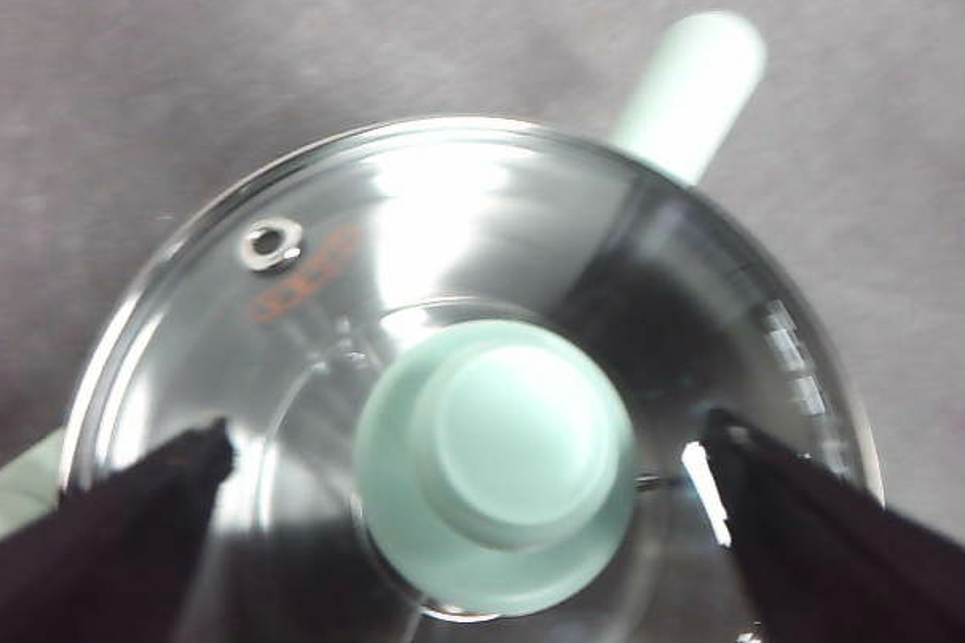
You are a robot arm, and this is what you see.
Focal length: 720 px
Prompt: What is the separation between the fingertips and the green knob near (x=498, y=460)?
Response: 2 cm

